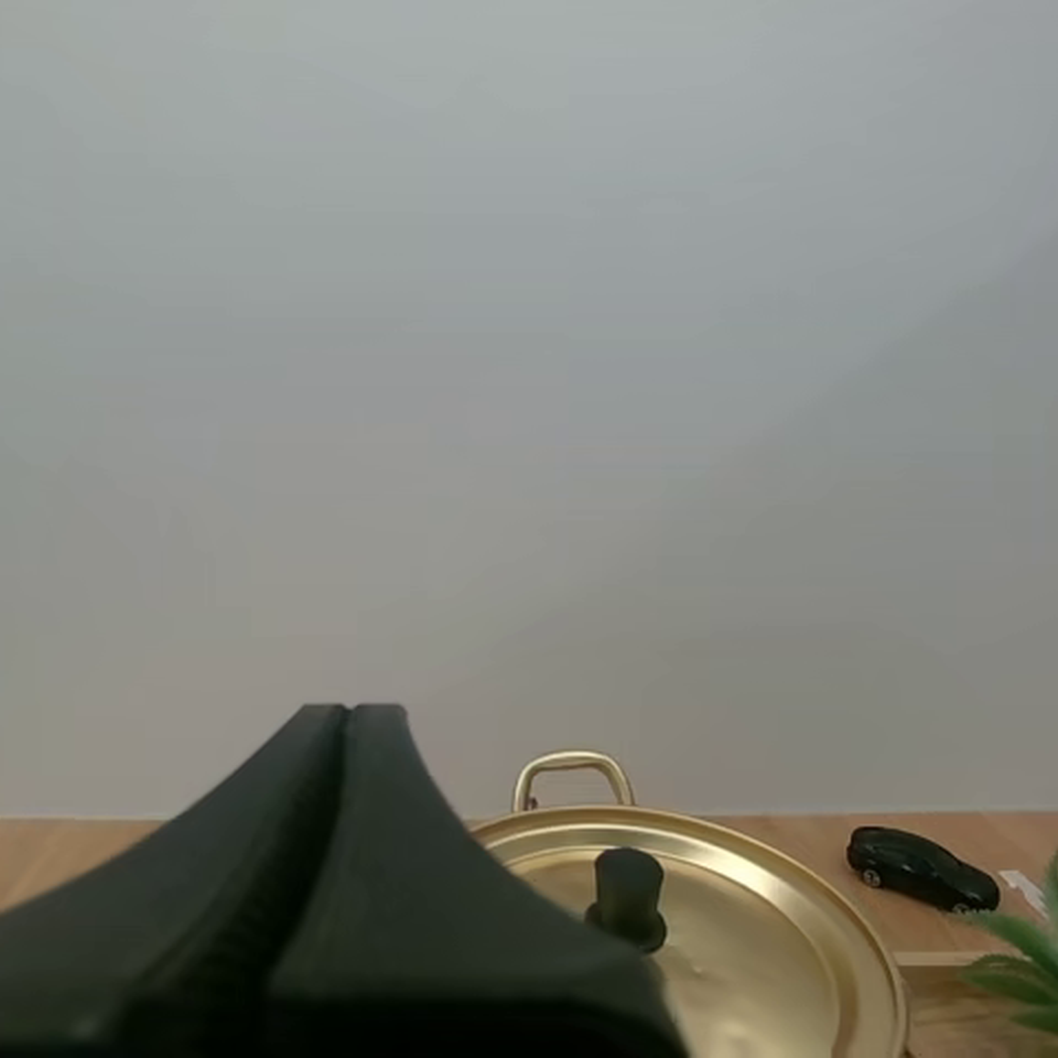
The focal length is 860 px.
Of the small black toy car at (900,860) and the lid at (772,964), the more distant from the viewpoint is the small black toy car.
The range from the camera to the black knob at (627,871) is 29 cm.
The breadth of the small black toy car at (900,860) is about 3 cm.
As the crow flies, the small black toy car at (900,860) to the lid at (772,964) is 19 cm.
